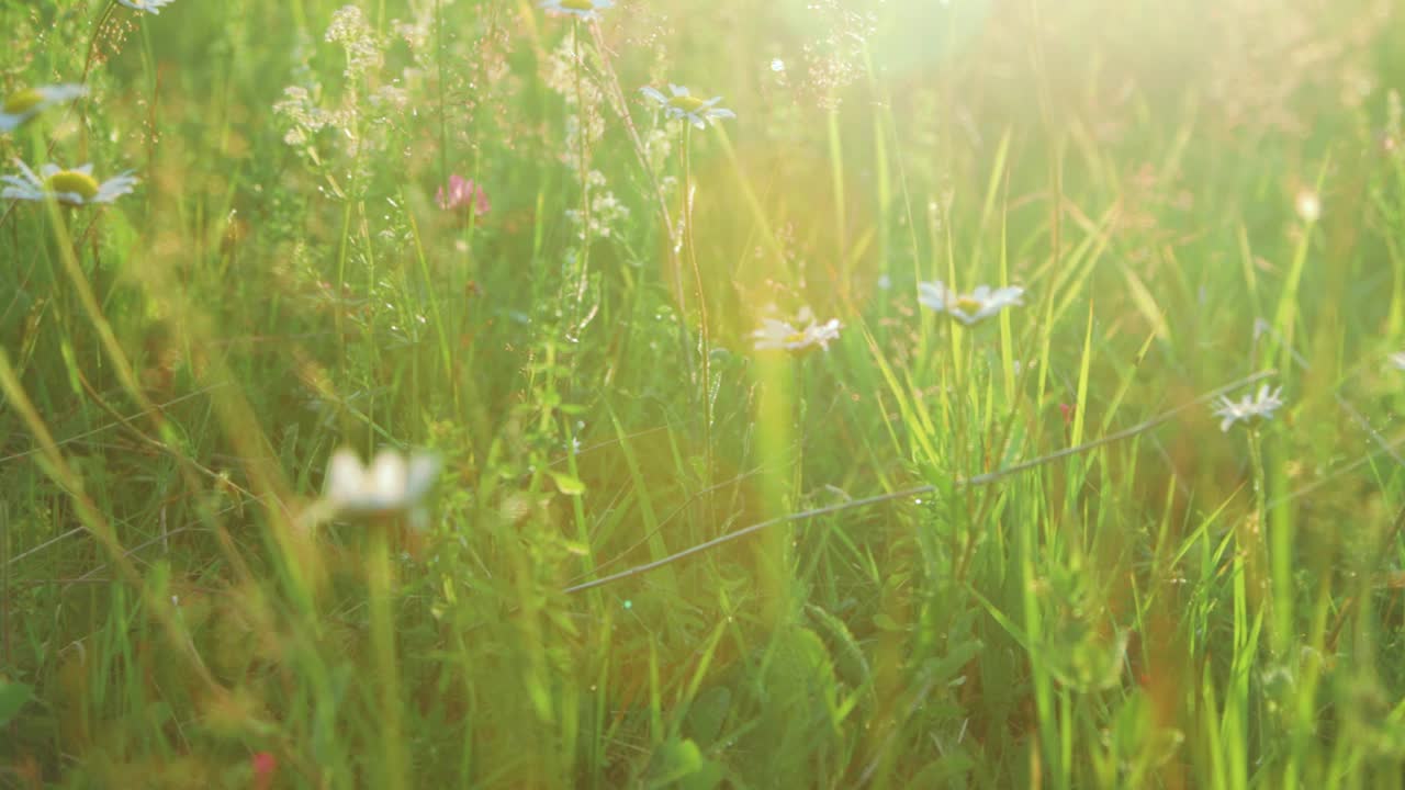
**Question:** Pick the nearer of the white daisy flower at pixel (380, 484) and the point at (37, 665).
**Answer:** The white daisy flower at pixel (380, 484)

**Question:** Camera-to-point at (49, 667) range?
**Answer:** 64 cm

**Question:** How far does the camera sit from the point at (806, 672)?
**Answer:** 64 cm

**Question:** How far apart, point to point, are the white daisy flower at pixel (380, 484) and the point at (49, 667)?
**Answer:** 31 cm

